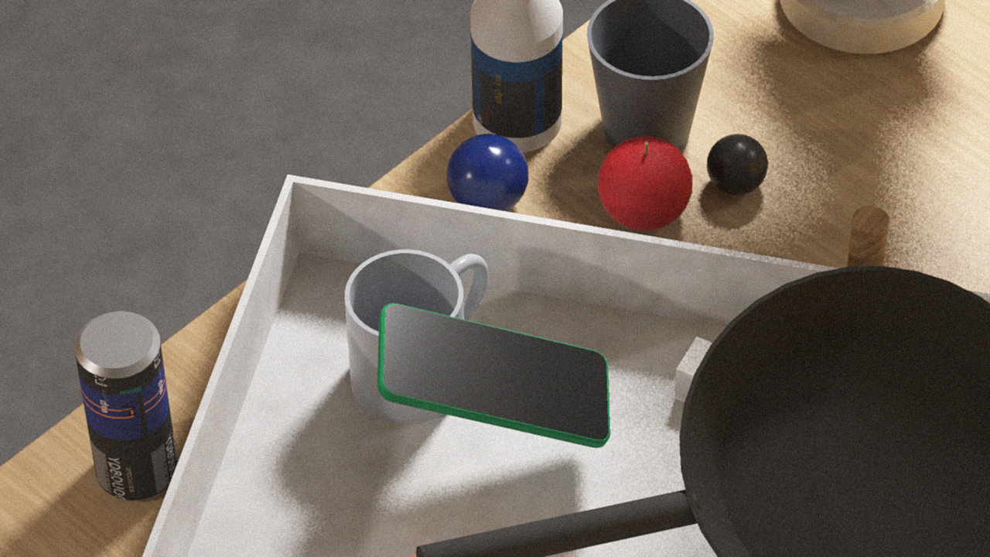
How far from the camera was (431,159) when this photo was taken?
2.25m

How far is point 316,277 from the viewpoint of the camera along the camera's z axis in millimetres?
2176

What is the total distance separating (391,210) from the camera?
7.003 ft

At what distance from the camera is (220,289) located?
10.973ft

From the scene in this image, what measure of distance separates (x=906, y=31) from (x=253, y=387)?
552 millimetres

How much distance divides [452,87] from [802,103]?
4.204ft

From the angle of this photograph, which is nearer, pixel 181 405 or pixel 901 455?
pixel 901 455

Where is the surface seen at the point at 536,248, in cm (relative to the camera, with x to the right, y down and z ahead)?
(2.8, -2.0, 212.9)

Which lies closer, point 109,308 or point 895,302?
point 895,302

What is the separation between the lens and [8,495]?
6.763 feet

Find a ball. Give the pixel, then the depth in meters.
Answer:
(737, 164), 2.194 meters

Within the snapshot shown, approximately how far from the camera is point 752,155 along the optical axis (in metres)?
2.20

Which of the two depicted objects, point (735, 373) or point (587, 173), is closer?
point (735, 373)

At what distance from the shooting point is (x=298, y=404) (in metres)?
2.10

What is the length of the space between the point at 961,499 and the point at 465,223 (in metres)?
0.39

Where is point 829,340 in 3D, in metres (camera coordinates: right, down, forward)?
(0.209, 0.038, 1.998)

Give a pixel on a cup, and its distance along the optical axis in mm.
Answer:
(649, 66), 2263 mm

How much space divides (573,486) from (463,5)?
5.330ft

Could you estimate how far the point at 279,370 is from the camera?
2123mm
